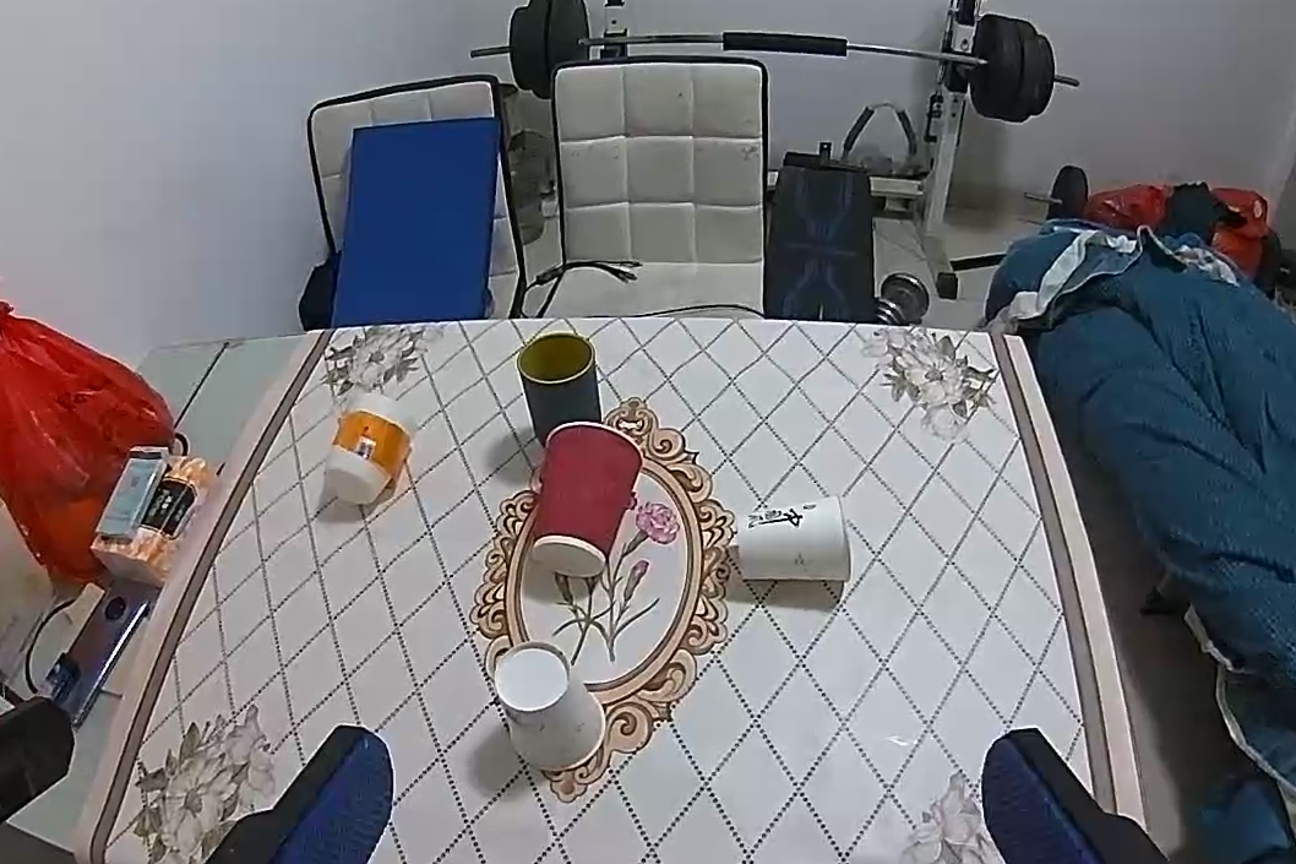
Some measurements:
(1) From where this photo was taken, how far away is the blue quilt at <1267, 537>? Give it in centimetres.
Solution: 101.5 cm
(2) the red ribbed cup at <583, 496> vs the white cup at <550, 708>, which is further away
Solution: the red ribbed cup
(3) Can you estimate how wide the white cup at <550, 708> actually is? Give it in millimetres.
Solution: 63 mm
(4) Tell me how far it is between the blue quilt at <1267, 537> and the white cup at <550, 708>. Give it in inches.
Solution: 48.0 in
